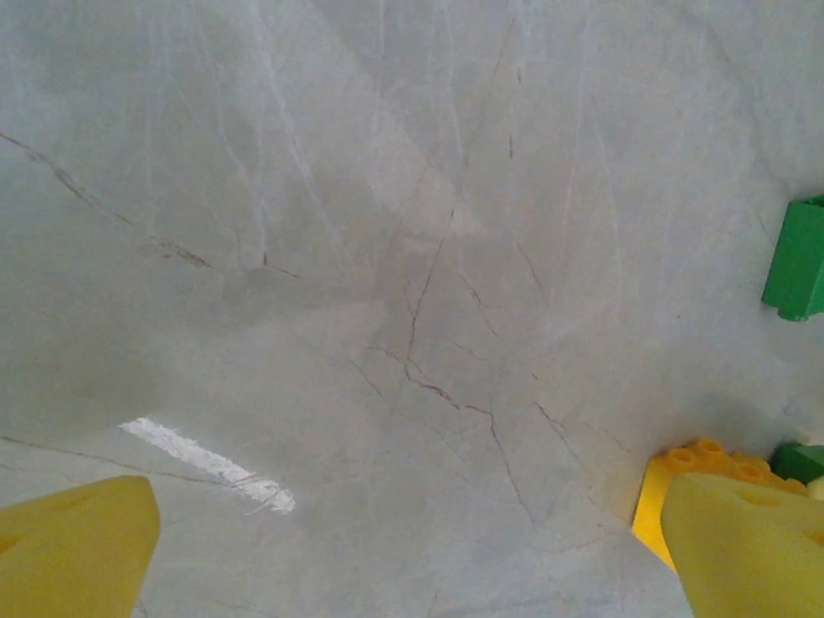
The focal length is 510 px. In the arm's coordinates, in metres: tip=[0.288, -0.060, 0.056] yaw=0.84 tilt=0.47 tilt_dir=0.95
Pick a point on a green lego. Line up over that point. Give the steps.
Green lego: pixel (793, 290)
Going straight down, the gripper lands at: (335, 397)
Error right in the image ≈ 0.164 m
Error up in the image ≈ 0.005 m
Image right, in the arm's axes = (cos(yaw), sin(yaw)) = (cos(0.84), sin(0.84)) = (0.667, 0.745)
Image up, in the arm's axes = (-sin(yaw), cos(yaw)) = (-0.745, 0.667)
Move = error right × image right + error up × image up = 0.164 × (0.667, 0.745) + 0.005 × (-0.745, 0.667) = (0.106, 0.126) m
Goal = tip + move = (0.288, -0.060) + (0.106, 0.126) = (0.394, 0.066) m
Distance to move = √(0.106² + 0.126²) = 0.165 m
Lined up already (within 0.02 m)? 0.165 ≥ 0.02, so no
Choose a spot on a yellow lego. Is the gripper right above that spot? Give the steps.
Yellow lego: pixel (704, 456)
Going straight down, the gripper lands at: (335, 397)
Error right in the image ≈ 0.147 m
Error up in the image ≈ -0.065 m
Image right, in the arm's axes = (cos(yaw), sin(yaw)) = (cos(0.84), sin(0.84)) = (0.667, 0.745)
Image up, in the arm's axes = (-sin(yaw), cos(yaw)) = (-0.745, 0.667)
Move = error right × image right + error up × image up = 0.147 × (0.667, 0.745) + (-0.065) × (-0.745, 0.667) = (0.146, 0.066) m
Goal = tip + move = (0.288, -0.060) + (0.146, 0.066) = (0.434, 0.006) m
Distance to move = √(0.146² + 0.066²) = 0.160 m
Lined up (within 0.02 m)? 0.160 ≥ 0.02, so no
